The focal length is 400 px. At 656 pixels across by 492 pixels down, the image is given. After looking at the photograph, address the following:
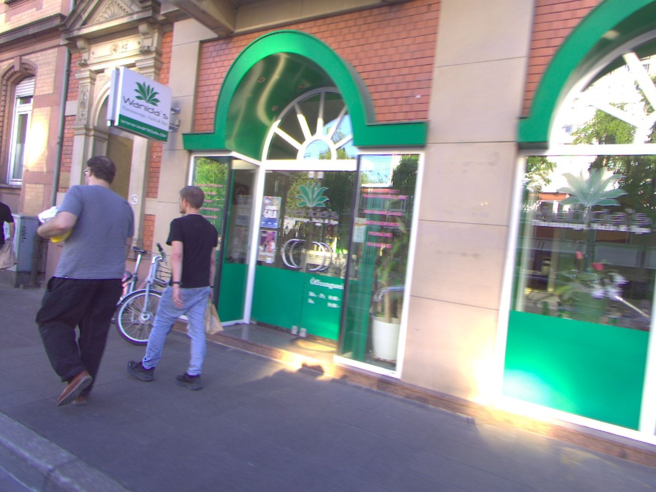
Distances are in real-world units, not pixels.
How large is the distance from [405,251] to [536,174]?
1555 millimetres

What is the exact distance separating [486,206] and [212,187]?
3818 mm

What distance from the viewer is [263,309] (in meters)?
5.72

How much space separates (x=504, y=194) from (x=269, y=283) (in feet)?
11.0

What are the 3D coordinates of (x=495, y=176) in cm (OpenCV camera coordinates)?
(152, -60, 360)

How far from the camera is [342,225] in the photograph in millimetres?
10711

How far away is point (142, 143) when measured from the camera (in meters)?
6.40

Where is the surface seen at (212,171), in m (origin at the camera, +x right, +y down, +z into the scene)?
(-1.68, -1.04, 6.05)

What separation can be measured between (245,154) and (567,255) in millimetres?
7247

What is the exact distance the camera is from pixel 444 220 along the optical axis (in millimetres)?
3807

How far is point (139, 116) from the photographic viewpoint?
17.6 ft

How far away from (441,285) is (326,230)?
633 cm

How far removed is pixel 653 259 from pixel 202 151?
8.87 meters

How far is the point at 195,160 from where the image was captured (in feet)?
19.0

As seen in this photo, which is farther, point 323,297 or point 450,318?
point 323,297

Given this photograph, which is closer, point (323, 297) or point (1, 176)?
point (323, 297)

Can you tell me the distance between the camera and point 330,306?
518cm

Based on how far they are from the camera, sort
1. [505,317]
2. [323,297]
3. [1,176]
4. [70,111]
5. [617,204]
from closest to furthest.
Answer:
[617,204], [505,317], [323,297], [70,111], [1,176]

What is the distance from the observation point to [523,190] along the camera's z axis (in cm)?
365

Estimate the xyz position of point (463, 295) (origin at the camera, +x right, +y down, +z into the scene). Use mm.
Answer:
(1262, 441, 3672)

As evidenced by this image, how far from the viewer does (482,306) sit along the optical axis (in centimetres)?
357

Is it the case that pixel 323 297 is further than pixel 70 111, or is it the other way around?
pixel 70 111

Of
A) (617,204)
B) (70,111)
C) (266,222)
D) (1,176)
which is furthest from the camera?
(1,176)
